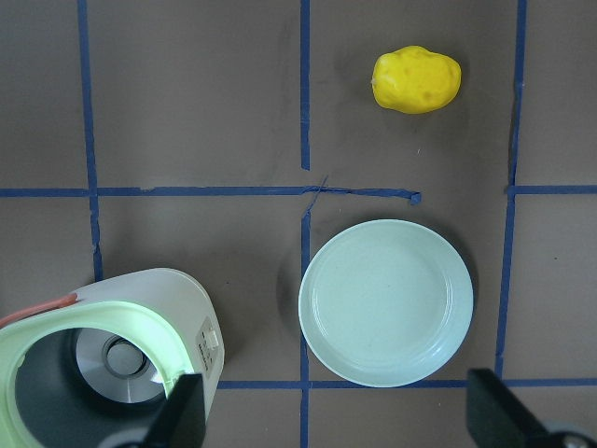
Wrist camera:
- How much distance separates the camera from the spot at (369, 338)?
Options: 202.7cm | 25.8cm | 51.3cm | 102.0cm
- 51.3cm
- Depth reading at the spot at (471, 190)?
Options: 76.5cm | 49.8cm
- 49.8cm
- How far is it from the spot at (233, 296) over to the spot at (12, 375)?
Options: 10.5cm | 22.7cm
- 22.7cm
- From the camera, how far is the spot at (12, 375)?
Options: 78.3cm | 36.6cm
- 36.6cm
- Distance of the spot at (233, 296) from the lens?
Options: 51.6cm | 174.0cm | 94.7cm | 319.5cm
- 51.6cm
